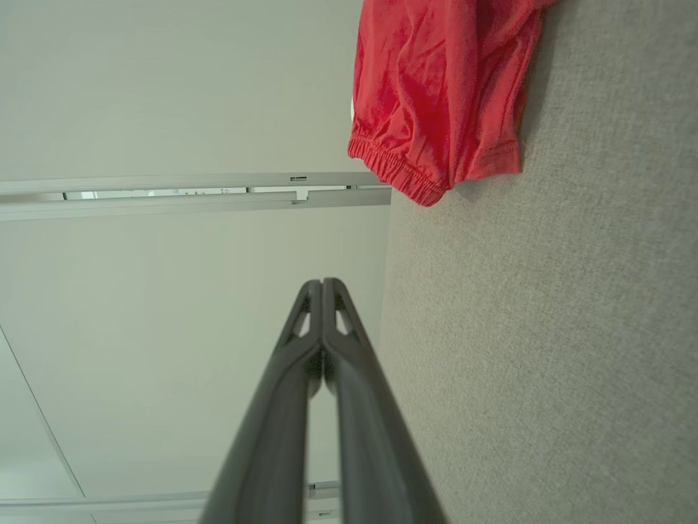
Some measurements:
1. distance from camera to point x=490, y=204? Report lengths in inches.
9.4 inches
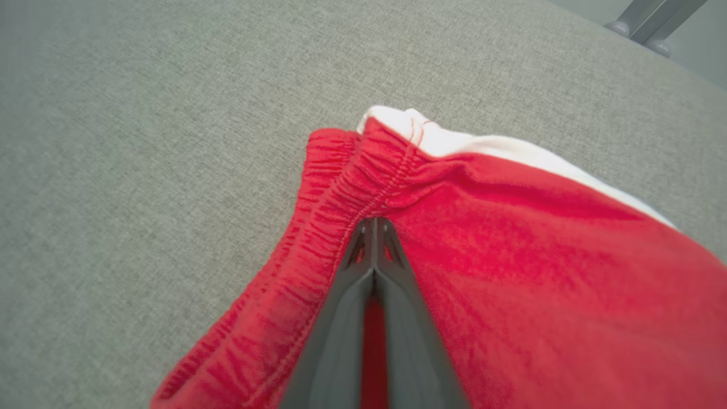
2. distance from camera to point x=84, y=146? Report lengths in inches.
5.1 inches
